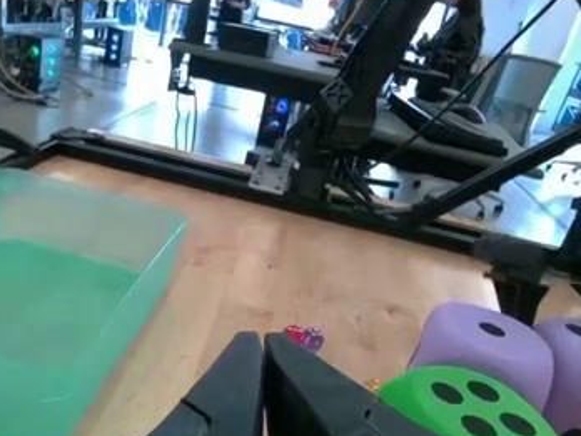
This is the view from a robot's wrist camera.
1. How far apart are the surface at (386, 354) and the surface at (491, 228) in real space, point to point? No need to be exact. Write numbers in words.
Forty-six centimetres.
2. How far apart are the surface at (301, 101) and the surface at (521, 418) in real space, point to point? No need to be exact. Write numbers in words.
Ninety-five centimetres.
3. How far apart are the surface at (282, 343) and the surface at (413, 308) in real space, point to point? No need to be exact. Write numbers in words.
Forty-nine centimetres.
